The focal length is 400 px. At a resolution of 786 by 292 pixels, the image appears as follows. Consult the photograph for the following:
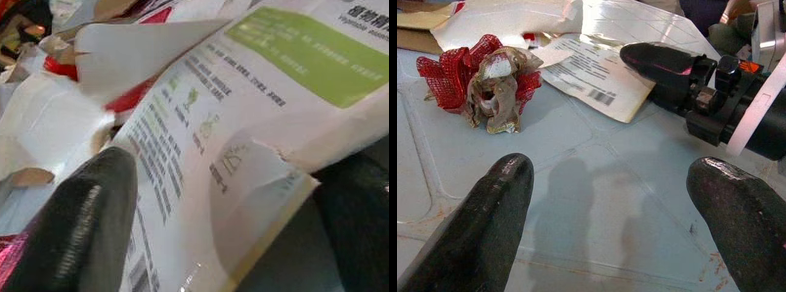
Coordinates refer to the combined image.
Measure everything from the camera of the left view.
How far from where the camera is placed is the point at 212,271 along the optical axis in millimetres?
90

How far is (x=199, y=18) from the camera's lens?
214 millimetres

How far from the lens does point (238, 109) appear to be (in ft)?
0.384

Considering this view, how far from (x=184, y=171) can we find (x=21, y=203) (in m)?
0.164

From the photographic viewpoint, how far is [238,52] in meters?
0.144

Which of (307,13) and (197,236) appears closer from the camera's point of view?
(197,236)

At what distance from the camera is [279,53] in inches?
4.96

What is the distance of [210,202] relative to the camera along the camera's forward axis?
0.337 ft

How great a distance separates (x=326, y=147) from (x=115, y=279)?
52mm

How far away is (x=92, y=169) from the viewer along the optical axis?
0.086 meters

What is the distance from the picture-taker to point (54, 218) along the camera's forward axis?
0.069m

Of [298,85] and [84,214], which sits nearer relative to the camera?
[84,214]

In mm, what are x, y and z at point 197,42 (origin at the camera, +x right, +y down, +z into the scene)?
(1, -47, 179)

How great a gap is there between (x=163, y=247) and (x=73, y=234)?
52 mm

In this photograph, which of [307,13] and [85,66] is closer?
[307,13]

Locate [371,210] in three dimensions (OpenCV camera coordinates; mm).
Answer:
(31, 11, 69)

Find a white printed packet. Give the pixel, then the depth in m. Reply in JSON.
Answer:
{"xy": [286, 94], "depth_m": 0.106}

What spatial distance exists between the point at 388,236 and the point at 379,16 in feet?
0.228
